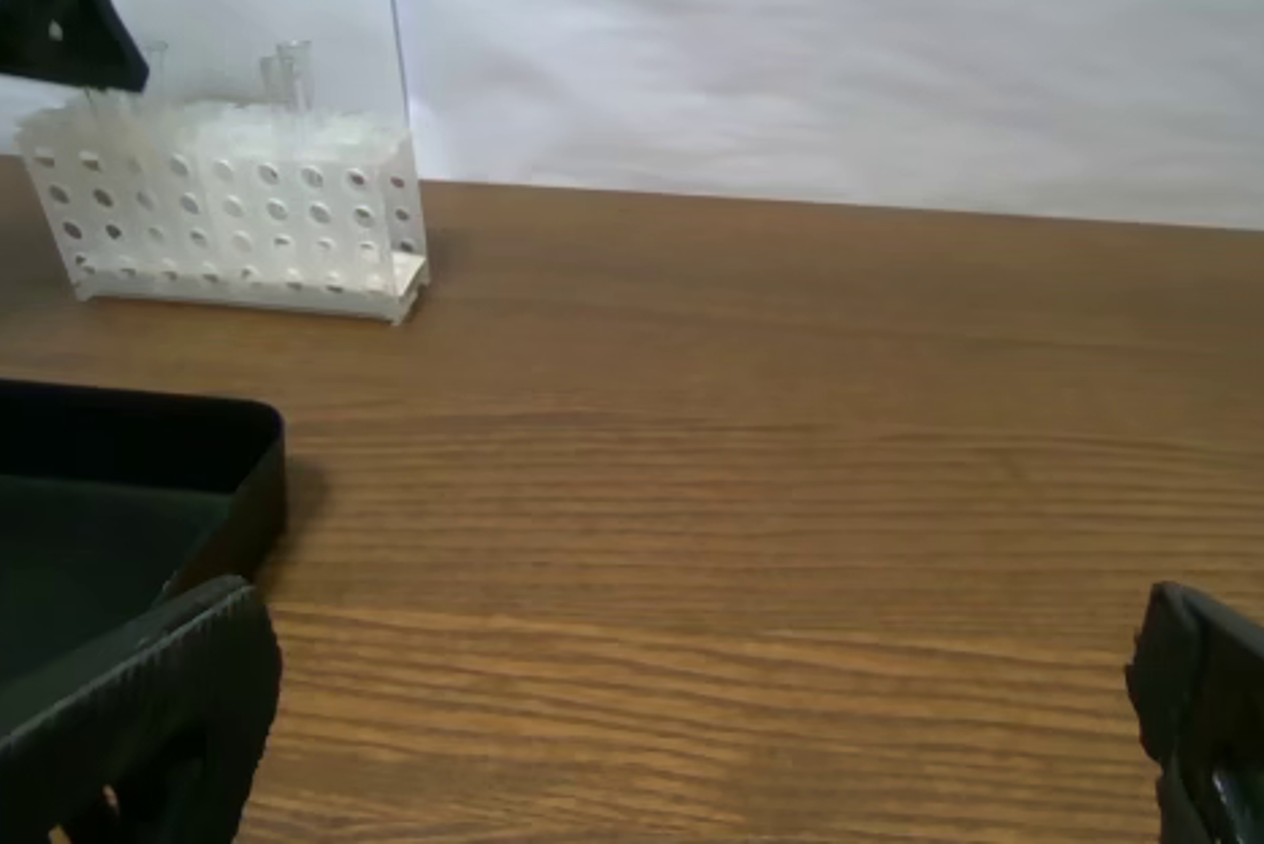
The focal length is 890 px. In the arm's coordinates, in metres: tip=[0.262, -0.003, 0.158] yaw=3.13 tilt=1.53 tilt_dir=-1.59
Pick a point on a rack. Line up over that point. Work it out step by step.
Rack: pixel (231, 210)
Going straight down, the gripper lands: below the image
Error right in the image: about -0.235 m
Error up in the image: about 0.343 m
Image right, in the arm's axes = (cos(yaw), sin(yaw)) = (cos(3.13), sin(3.13)) = (-1.000, 0.012)
Image up, in the arm's axes = (-sin(yaw), cos(yaw)) = (-0.012, -1.000)
Move = error right * image right + error up * image up = -0.235 * (-1.000, 0.012) + 0.343 * (-0.012, -1.000) = (0.231, -0.346) m
Target = tip + move = (0.262, -0.003) + (0.231, -0.346) = (0.493, -0.349) m
Distance to move = sqrt(0.231^2 + (-0.346)^2) = 0.416 m
Already lined up (within 0.02 m)? 0.416 >= 0.02, so no
